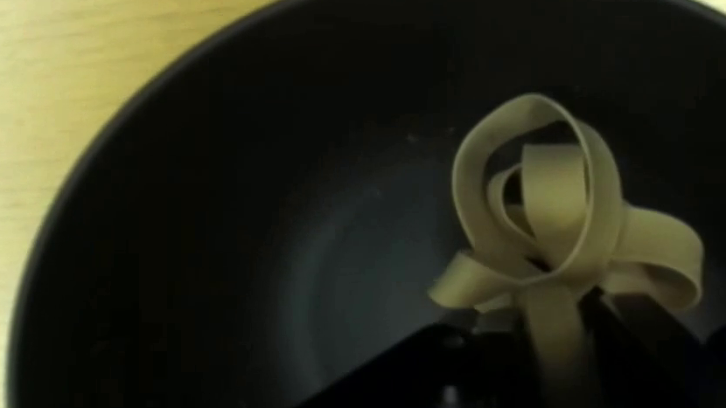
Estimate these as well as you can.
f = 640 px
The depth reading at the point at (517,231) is 15.8 cm.
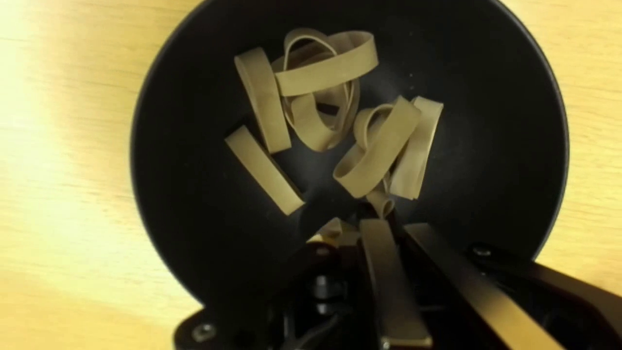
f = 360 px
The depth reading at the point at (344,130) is 18.6 cm.
